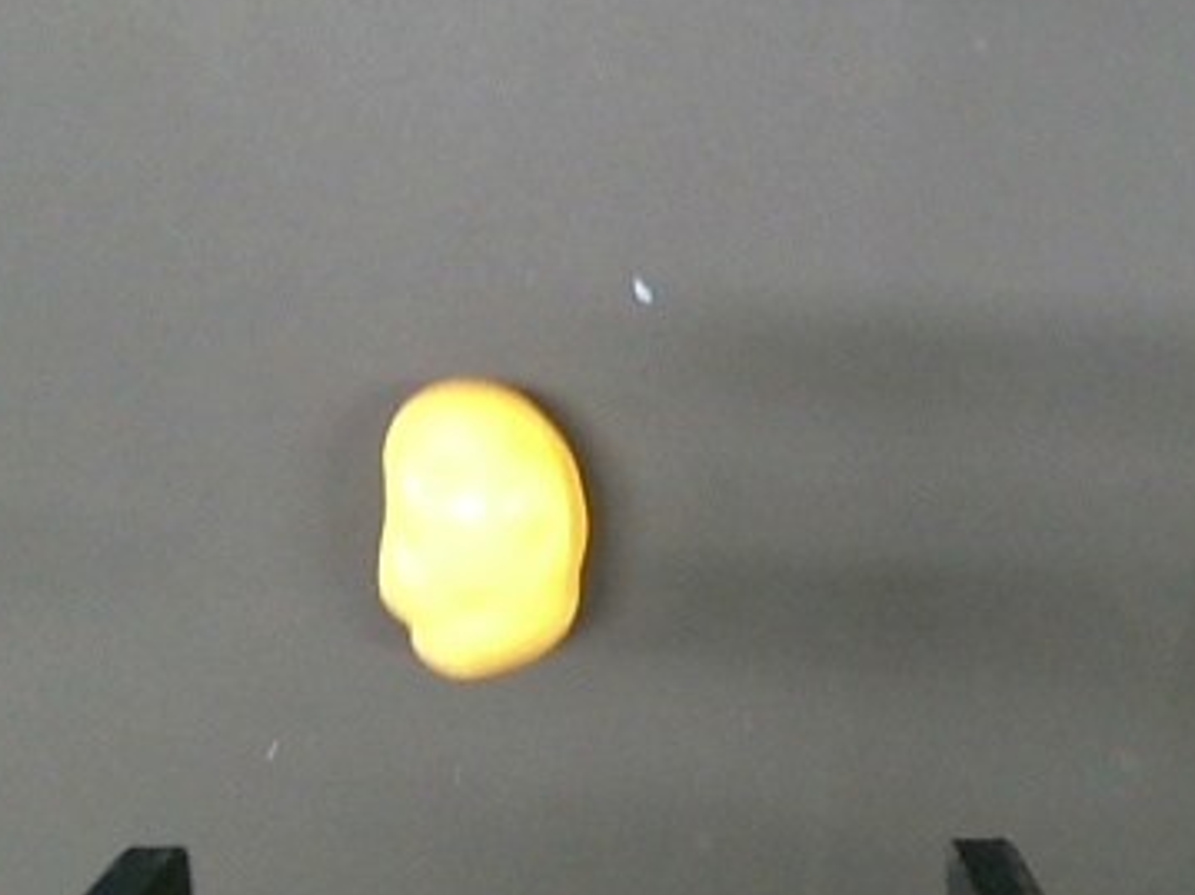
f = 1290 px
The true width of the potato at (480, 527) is 6.5 cm.
